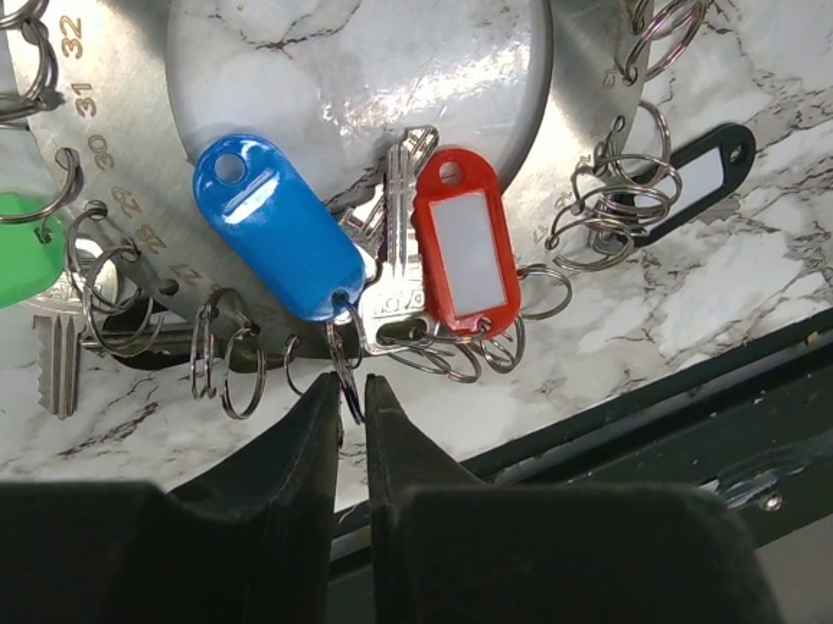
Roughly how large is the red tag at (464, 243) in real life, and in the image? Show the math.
Real size ≈ 4.7 cm
Edge pixels: (450, 148), (479, 332)
Size in pixels = √((479 - 450)² + (332 - 148)²) = 186 px
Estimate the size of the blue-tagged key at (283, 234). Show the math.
Real size ≈ 4.8 cm
Edge pixels: (211, 145), (342, 308)
Size in pixels = √((342 - 211)² + (308 - 145)²) = 209 px
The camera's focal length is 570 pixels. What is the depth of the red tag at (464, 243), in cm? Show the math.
Distance = focal length × real size / size in pixels = 570 × 4.7 / 186 = 14.4 cm
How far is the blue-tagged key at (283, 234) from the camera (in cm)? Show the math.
Distance = focal length × real size / size in pixels = 570 × 4.8 / 209 = 13.1 cm
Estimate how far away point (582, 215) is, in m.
0.159
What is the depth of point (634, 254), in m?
0.177
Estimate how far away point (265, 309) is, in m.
0.142
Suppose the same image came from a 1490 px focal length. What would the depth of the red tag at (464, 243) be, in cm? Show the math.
Distance = focal length × real size / size in pixels = 1490 × 4.7 / 186 = 37.7 cm
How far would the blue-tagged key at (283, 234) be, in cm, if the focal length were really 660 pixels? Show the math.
Distance = focal length × real size / size in pixels = 660 × 4.8 / 209 = 15.2 cm
